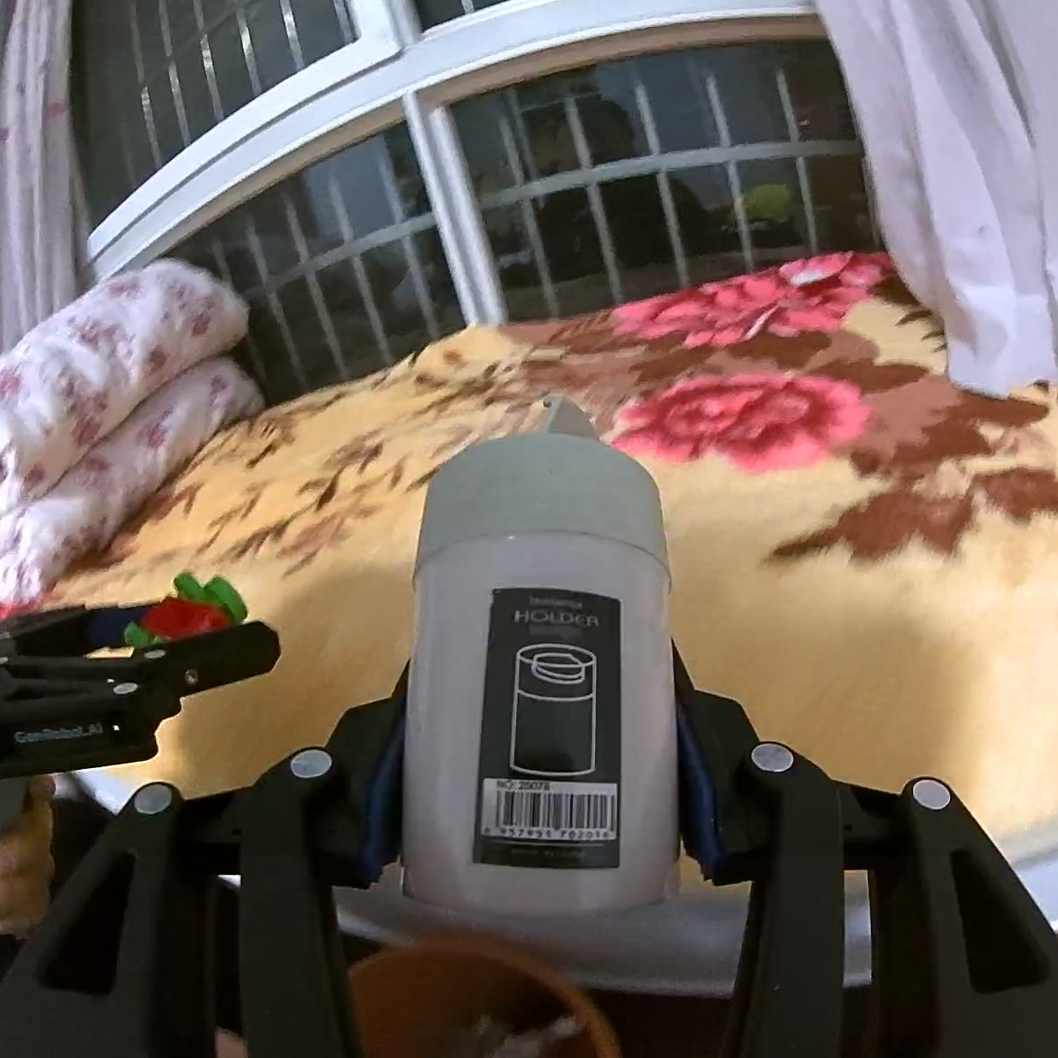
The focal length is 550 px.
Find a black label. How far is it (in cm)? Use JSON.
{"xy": [550, 745], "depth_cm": 7.2}
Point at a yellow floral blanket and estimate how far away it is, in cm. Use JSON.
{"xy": [1011, 598], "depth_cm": 15.8}
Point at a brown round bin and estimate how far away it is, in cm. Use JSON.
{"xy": [475, 980], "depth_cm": 34.2}
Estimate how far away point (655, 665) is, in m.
0.08
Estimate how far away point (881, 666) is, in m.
0.16
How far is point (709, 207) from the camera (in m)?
0.73
